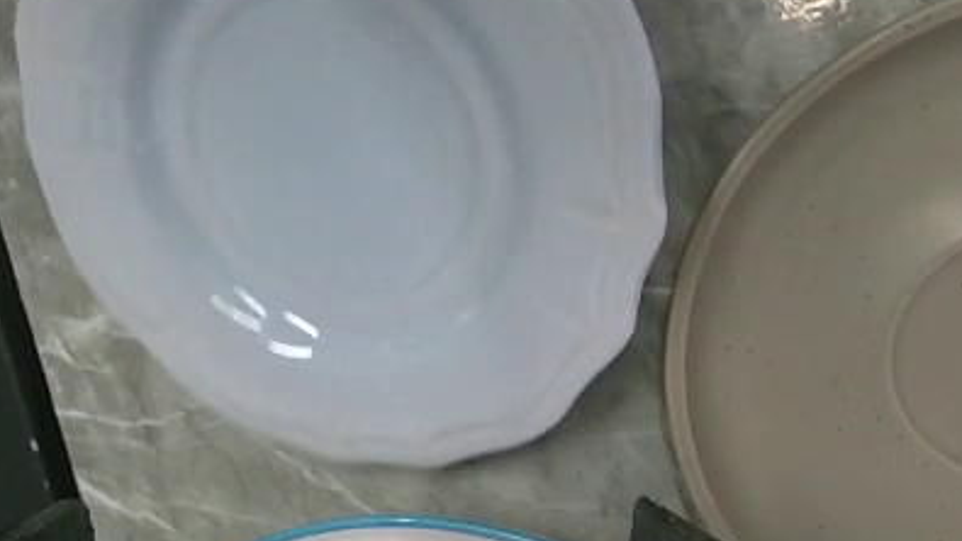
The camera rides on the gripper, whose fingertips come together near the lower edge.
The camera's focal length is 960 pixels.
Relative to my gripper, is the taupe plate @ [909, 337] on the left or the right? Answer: right
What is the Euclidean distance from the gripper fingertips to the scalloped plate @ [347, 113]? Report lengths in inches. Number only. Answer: 4.7
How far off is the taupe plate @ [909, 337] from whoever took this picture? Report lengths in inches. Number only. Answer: 7.8
